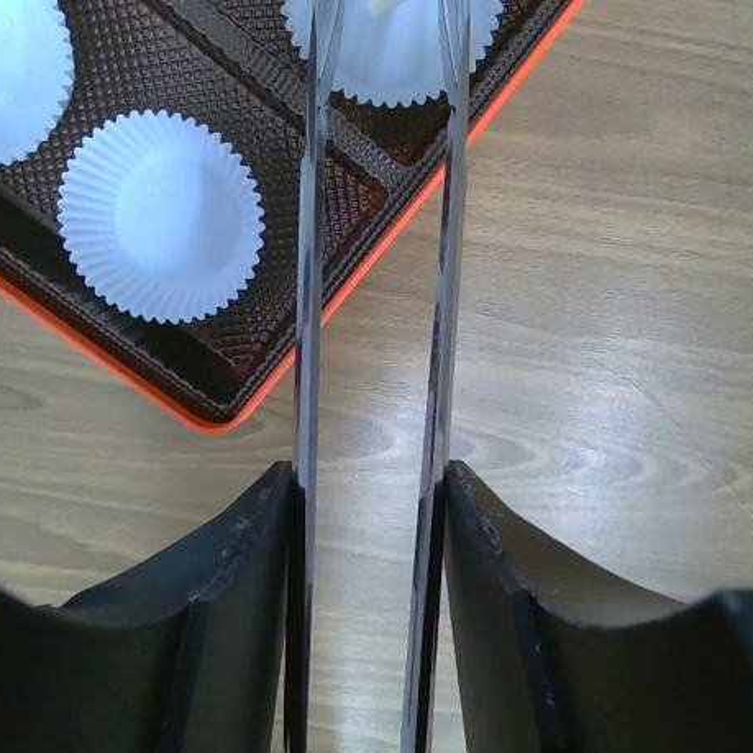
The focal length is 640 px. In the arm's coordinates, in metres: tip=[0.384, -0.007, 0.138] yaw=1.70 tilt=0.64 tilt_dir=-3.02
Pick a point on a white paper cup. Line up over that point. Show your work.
White paper cup: pixel (161, 204)
Where the gripper would land: (372, 369)
Offset right in the picture ≈ -0.072 m
Offset up in the picture ≈ 0.067 m
Picture right, in the arm's axes = (cos(yaw), sin(yaw)) = (cos(1.70), sin(1.70)) = (-0.129, 0.992)
Picture up, in the arm's axes = (-sin(yaw), cos(yaw)) = (-0.992, -0.129)
Move = offset right × picture right + offset up × picture up = -0.072 × (-0.129, 0.992) + 0.067 × (-0.992, -0.129) = (-0.057, -0.080) m
New position = tip + move = (0.384, -0.007) + (-0.057, -0.080) = (0.327, -0.087) m
Length of the move = √((-0.057)² + (-0.080)²) = 0.098 m
Already lined up (within 0.02 m)? 0.098 ≥ 0.02, so no
